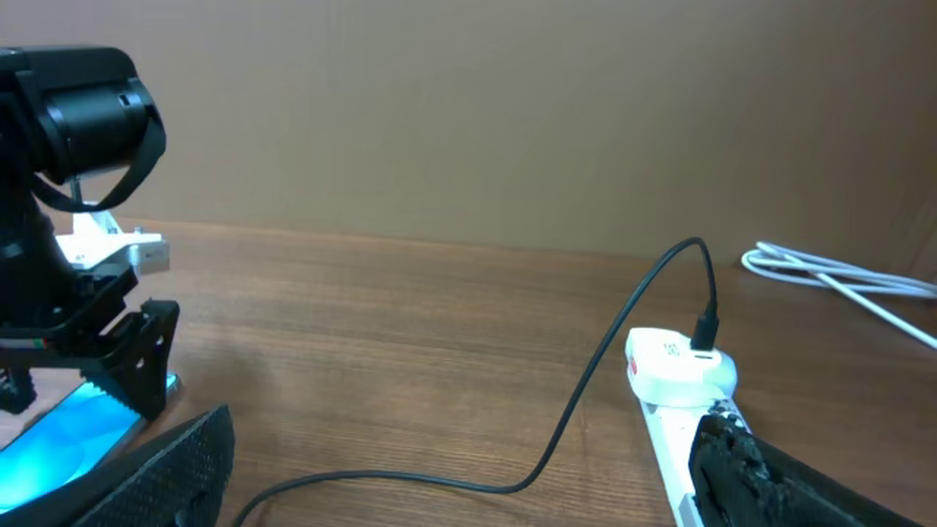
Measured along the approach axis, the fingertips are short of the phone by 17.0 cm.
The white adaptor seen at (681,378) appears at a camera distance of 32.4 cm.
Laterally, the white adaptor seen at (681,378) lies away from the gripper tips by 14.8 cm right.
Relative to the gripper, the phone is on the left.
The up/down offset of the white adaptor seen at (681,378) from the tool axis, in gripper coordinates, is 13.6 cm down.
